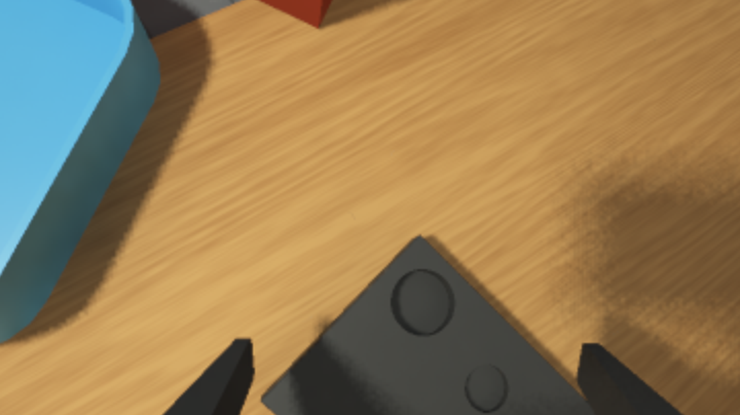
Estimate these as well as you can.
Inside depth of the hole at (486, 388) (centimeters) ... 0.3 cm
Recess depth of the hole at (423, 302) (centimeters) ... 0.6 cm
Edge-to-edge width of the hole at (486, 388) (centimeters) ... 1.5 cm
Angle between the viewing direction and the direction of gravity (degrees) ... 16°
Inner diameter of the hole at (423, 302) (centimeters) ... 2.2 cm
